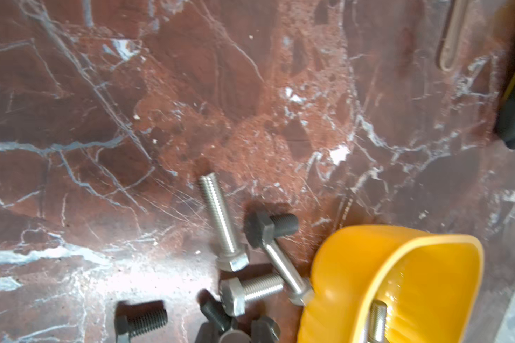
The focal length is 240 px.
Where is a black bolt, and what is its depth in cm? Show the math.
Position in the image: (151, 321)
Edge pixels: (116, 334), (164, 325)
Size in pixels = √((164 - 116)² + (334 - 325)²) = 49 px
Actual size ≈ 3.0 cm
Distance from the camera = focal length × actual size / size in pixels = 240 × 3.0 / 49 = 14.7 cm
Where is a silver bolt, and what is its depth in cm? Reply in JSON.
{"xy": [377, 341], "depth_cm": 25.7}
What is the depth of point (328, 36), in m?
0.176
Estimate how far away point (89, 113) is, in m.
0.127
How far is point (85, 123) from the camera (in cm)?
12.7
